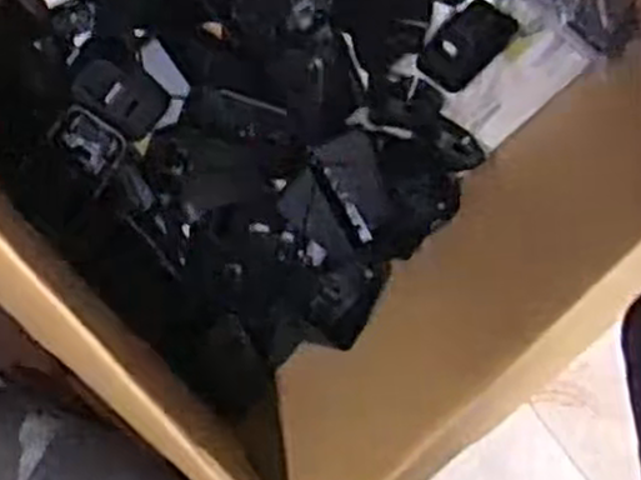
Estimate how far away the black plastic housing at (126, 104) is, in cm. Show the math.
Edge pixels: (80, 66), (159, 124)
Actual size: about 6.3 cm
Size in pixels = sqrt((159 - 80)^2 + (124 - 66)^2) = 98 px
Focal length: about 940 px
Depth = focal length * actual size / size in pixels = 940 * 6.3 / 98 = 60.4 cm
